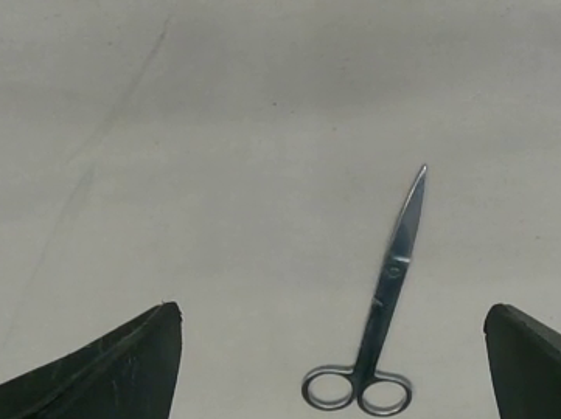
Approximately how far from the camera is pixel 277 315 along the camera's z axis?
263mm

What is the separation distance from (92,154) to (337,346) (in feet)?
0.427

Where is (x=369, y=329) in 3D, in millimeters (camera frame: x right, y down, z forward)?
(39, 53, 264)

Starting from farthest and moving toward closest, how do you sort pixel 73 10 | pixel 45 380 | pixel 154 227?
pixel 154 227
pixel 73 10
pixel 45 380

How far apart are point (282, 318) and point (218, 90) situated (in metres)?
0.104

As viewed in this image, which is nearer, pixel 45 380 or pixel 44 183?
pixel 45 380

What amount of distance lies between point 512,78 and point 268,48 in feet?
0.268

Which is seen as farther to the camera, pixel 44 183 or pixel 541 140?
pixel 44 183

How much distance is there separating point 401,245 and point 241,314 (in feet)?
0.247

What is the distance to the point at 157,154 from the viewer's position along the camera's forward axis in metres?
0.226

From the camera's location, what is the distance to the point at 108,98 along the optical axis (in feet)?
0.707

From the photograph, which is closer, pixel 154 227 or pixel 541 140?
pixel 541 140

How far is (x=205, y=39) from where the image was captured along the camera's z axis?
0.203m

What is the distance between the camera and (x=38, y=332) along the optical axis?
276 millimetres

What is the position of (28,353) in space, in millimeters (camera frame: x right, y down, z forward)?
(-113, 65, 283)

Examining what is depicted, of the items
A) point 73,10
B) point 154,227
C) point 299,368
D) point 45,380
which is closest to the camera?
point 45,380

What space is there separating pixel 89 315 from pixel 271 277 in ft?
0.269

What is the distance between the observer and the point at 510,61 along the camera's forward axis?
7.82 inches

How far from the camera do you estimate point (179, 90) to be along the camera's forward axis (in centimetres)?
21.2

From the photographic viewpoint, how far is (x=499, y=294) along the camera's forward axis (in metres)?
0.250

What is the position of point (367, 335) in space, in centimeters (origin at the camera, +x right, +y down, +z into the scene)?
(3.9, 5.6, 26.6)

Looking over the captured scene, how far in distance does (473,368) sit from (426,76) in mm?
142

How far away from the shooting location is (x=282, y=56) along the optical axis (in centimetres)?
20.4
